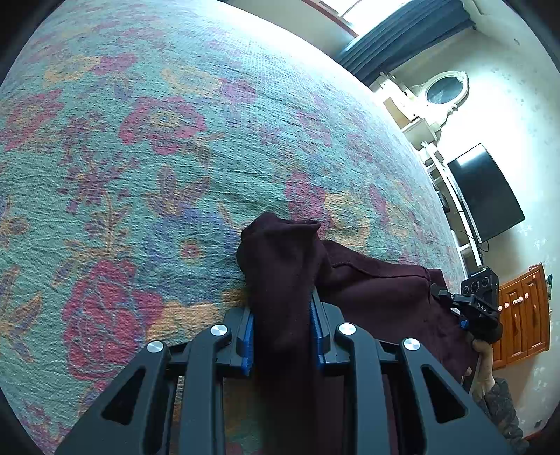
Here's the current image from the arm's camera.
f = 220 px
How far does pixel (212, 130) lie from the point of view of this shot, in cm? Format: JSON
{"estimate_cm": 15.4}
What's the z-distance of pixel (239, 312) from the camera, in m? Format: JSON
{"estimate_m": 0.094}
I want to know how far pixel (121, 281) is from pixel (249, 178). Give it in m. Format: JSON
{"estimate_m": 0.112}
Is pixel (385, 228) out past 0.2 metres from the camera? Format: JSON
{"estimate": true}
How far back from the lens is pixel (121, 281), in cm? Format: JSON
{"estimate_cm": 7.9}
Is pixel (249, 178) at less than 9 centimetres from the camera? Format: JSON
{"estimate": false}
